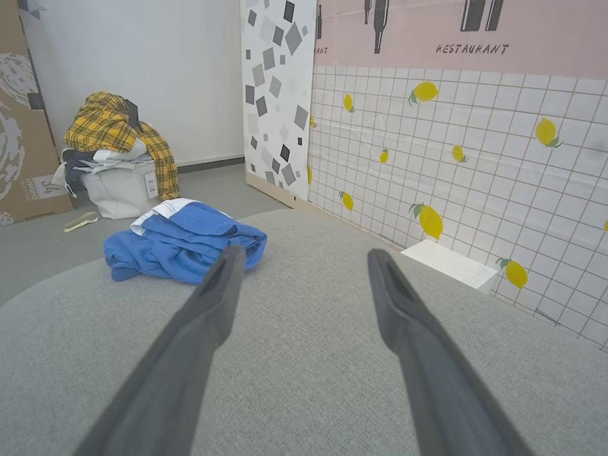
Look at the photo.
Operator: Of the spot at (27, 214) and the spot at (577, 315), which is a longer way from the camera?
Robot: the spot at (27, 214)
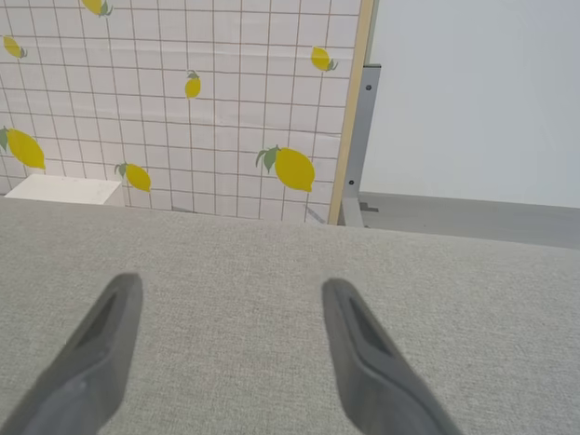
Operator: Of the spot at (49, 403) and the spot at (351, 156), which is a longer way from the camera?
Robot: the spot at (351, 156)
